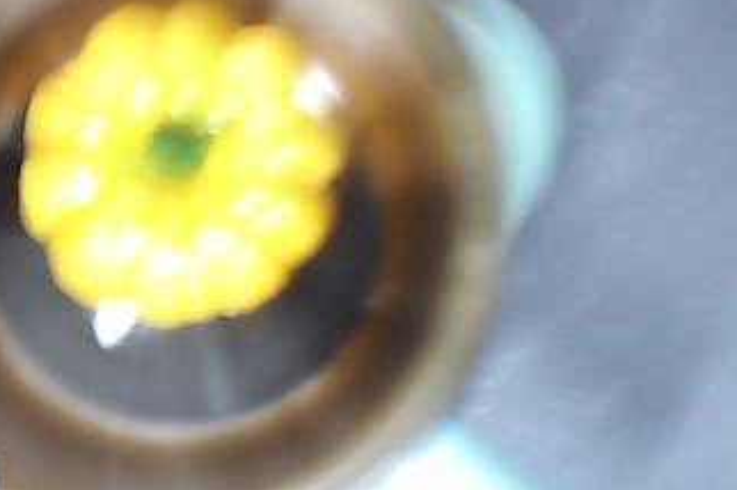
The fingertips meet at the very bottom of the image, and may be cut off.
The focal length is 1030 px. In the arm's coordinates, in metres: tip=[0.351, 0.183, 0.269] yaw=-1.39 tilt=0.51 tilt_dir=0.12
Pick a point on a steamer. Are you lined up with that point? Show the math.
Steamer: pixel (422, 351)
Spot straight below the gripper: (356, 437)
Gap right in the image ≈ 0.014 m
Gap up in the image ≈ 0.019 m
Image right, in the arm's axes = (cos(yaw), sin(yaw)) = (cos(-1.39), sin(-1.39)) = (0.180, -0.984)
Image up, in the arm's axes = (-sin(yaw), cos(yaw)) = (0.984, 0.180)
Move = gap right * image right + gap up * image up = 0.014 * (0.180, -0.984) + 0.019 * (0.984, 0.180) = (0.021, -0.010) m
Goal = tip + move = (0.351, 0.183) + (0.021, -0.010) = (0.372, 0.173) m
Distance to move = sqrt(0.021^2 + (-0.010)^2) = 0.023 m
Lined up (within 0.02 m)? 0.023 >= 0.02, so no
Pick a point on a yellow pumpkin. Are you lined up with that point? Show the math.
Yellow pumpkin: pixel (179, 156)
Spot straight below the gripper: (356, 437)
Gap right in the image ≈ -0.044 m
Gap up in the image ≈ 0.065 m
Image right, in the arm's axes = (cos(yaw), sin(yaw)) = (cos(-1.39), sin(-1.39)) = (0.180, -0.984)
Image up, in the arm's axes = (-sin(yaw), cos(yaw)) = (0.984, 0.180)
Move = gap right * image right + gap up * image up = -0.044 * (0.180, -0.984) + 0.065 * (0.984, 0.180) = (0.056, 0.055) m
Goal = tip + move = (0.351, 0.183) + (0.056, 0.055) = (0.407, 0.238) m
Distance to move = sqrt(0.056^2 + 0.055^2) = 0.078 m
Lined up (within 0.02 m)? 0.078 >= 0.02, so no
